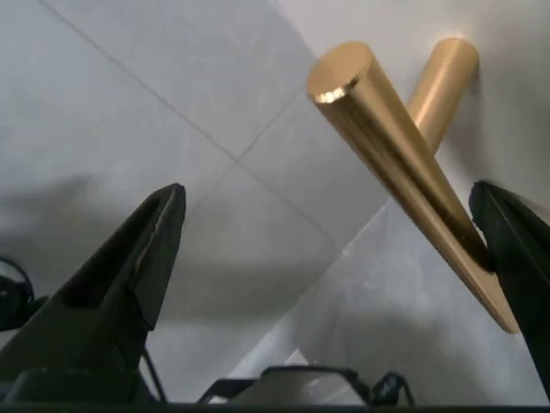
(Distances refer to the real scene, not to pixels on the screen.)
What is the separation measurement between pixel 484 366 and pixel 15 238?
2.590 ft

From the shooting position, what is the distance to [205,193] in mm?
638

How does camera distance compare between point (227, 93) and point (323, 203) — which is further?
point (323, 203)

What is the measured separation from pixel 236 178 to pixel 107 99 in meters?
0.225

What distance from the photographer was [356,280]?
0.876 meters

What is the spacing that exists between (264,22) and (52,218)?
421mm

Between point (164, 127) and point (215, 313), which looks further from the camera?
point (215, 313)

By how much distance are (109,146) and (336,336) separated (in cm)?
62.8

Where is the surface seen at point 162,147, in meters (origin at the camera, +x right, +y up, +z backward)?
(-0.164, 0.087, -0.564)

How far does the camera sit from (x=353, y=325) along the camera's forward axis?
0.840 meters

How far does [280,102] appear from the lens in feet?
1.896

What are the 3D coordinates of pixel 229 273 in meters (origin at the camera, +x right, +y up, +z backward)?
(-0.090, -0.137, -0.778)

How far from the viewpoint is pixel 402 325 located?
0.761 m

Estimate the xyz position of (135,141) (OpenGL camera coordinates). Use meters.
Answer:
(-0.196, 0.092, -0.546)

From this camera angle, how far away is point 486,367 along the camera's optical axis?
628 mm

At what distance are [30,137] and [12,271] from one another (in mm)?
233

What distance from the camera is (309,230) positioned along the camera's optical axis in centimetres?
79.1

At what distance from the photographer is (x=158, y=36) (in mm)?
474

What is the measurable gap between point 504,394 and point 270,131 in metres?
0.583

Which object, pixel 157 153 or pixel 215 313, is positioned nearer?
pixel 157 153

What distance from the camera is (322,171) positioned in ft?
2.258
